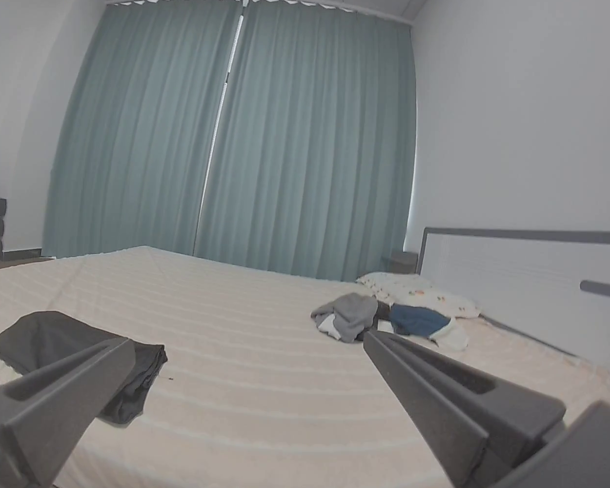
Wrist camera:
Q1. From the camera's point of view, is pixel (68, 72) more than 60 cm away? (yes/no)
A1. Yes.

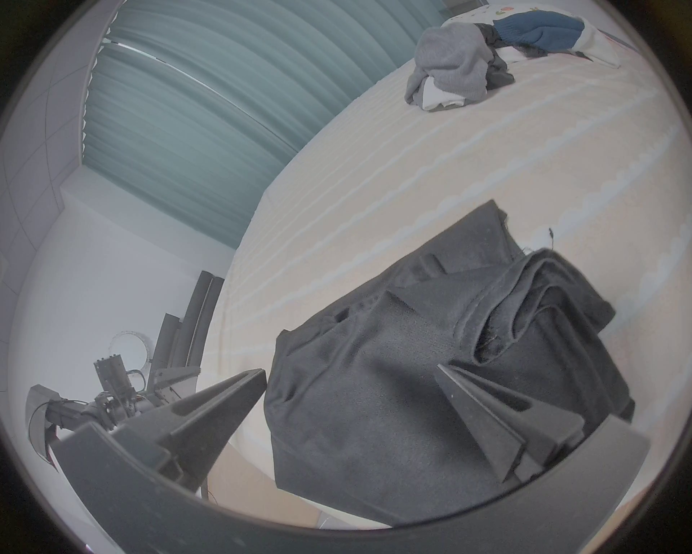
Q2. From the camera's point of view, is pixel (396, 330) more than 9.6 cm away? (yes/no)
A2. Yes.

